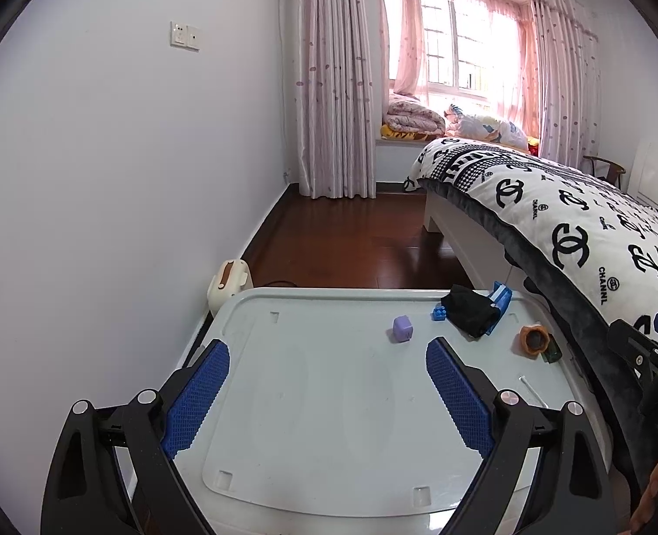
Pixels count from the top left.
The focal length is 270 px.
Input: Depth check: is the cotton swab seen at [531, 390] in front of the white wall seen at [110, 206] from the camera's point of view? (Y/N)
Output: Y.
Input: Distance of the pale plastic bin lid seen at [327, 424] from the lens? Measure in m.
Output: Approx. 0.293 m.
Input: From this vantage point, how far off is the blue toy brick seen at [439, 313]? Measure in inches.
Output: Approx. 16.8 in.
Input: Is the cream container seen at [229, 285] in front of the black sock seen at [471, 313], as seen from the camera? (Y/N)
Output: N.
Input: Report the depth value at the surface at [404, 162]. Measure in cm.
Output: Approx. 188.5 cm.
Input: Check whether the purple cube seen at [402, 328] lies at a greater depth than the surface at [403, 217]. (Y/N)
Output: N.
